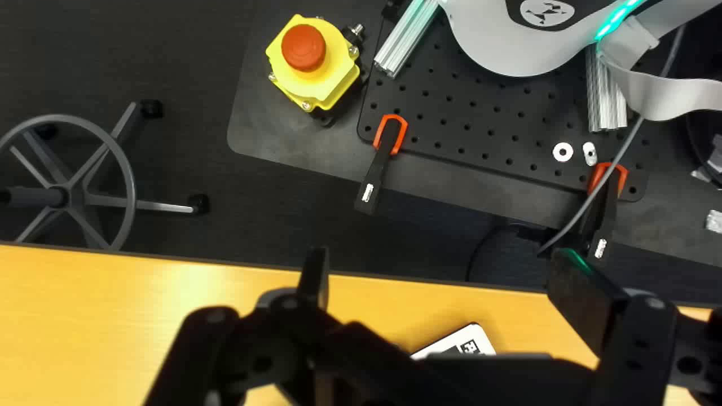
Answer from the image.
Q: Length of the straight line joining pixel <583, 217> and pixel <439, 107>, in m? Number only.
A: 0.190
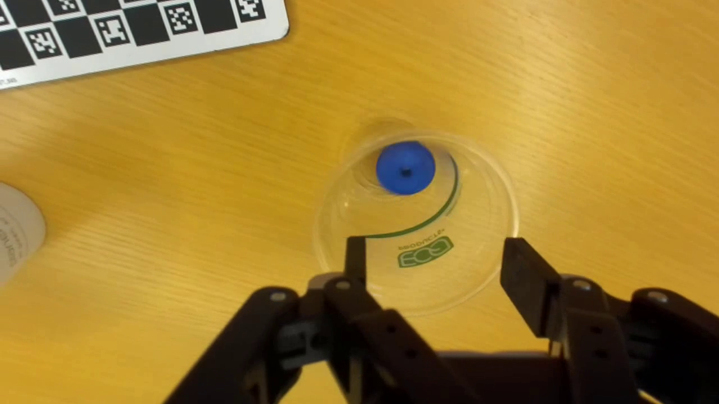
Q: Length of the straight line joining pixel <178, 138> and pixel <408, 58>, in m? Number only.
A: 0.157
